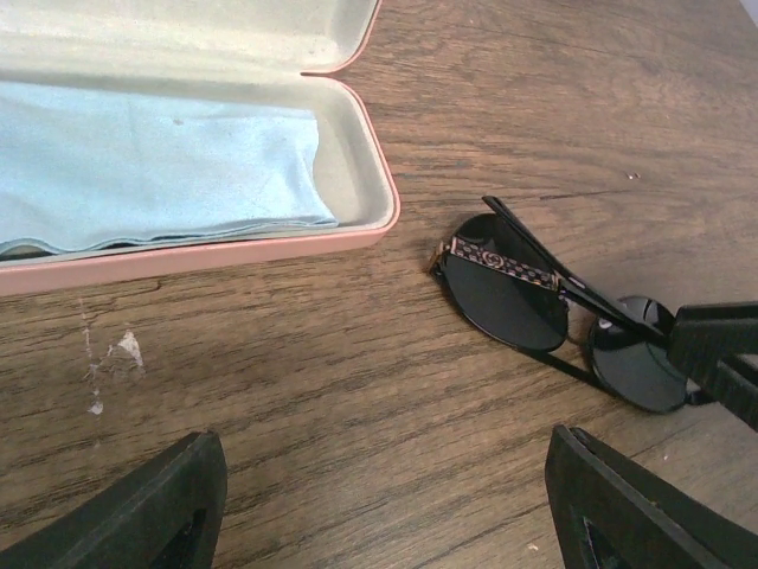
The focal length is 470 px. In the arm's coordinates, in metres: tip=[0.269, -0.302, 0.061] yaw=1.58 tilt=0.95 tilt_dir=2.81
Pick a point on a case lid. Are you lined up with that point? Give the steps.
Case lid: pixel (49, 36)
Spot straight below the gripper: (312, 473)
Offset right in the picture ≈ -0.094 m
Offset up in the picture ≈ 0.117 m
Picture right, in the arm's axes = (cos(yaw), sin(yaw)) = (cos(1.58), sin(1.58)) = (-0.009, 1.000)
Picture up, in the arm's axes = (-sin(yaw), cos(yaw)) = (-1.000, -0.009)
Move = offset right × picture right + offset up × picture up = -0.094 × (-0.009, 1.000) + 0.117 × (-1.000, -0.009) = (-0.116, -0.095) m
Goal = tip + move = (0.269, -0.302) + (-0.116, -0.095) = (0.153, -0.397) m
Distance to move = √((-0.116)² + (-0.095)²) = 0.150 m
Lined up (within 0.02 m)? 0.150 ≥ 0.02, so no
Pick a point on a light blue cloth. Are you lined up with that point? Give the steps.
Light blue cloth: pixel (103, 168)
Spot straight below the gripper: (312, 473)
Offset right in the picture ≈ -0.072 m
Offset up in the picture ≈ 0.082 m
Picture right, in the arm's axes = (cos(yaw), sin(yaw)) = (cos(1.58), sin(1.58)) = (-0.009, 1.000)
Picture up, in the arm's axes = (-sin(yaw), cos(yaw)) = (-1.000, -0.009)
Move = offset right × picture right + offset up × picture up = -0.072 × (-0.009, 1.000) + 0.082 × (-1.000, -0.009) = (-0.081, -0.073) m
Goal = tip + move = (0.269, -0.302) + (-0.081, -0.073) = (0.188, -0.375) m
Distance to move = √((-0.081)² + (-0.073)²) = 0.109 m
Lined up (within 0.02 m)? 0.109 ≥ 0.02, so no
